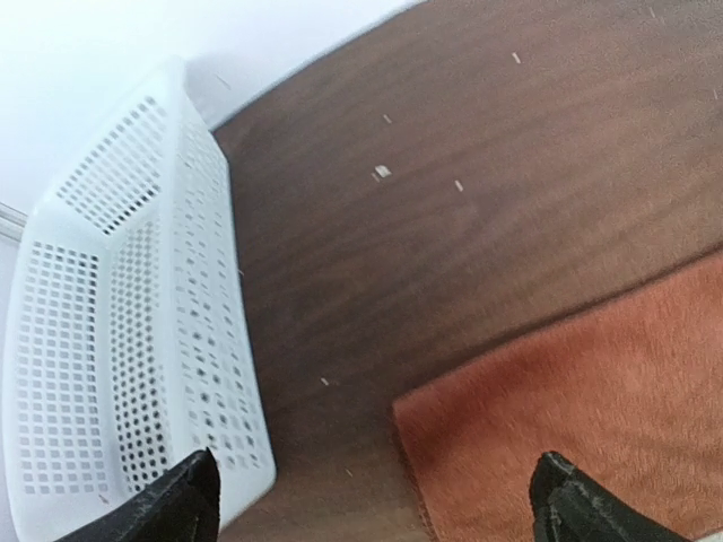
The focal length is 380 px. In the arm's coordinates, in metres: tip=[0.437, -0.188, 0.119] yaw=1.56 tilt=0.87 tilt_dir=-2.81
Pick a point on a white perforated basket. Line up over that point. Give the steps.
White perforated basket: pixel (129, 375)
Going straight down, the gripper lands at: (448, 453)
Error right in the picture ≈ -0.276 m
Error up in the picture ≈ 0.043 m
Picture right, in the arm's axes = (cos(yaw), sin(yaw)) = (cos(1.56), sin(1.56)) = (0.011, 1.000)
Picture up, in the arm's axes = (-sin(yaw), cos(yaw)) = (-1.000, 0.011)
Move = error right × picture right + error up × picture up = -0.276 × (0.011, 1.000) + 0.043 × (-1.000, 0.011) = (-0.046, -0.276) m
New position = tip + move = (0.437, -0.188) + (-0.046, -0.276) = (0.391, -0.464) m
Distance to move = √((-0.046)² + (-0.276)²) = 0.280 m
Lined up to begin with (within 0.02 m)? 0.280 ≥ 0.02, so no
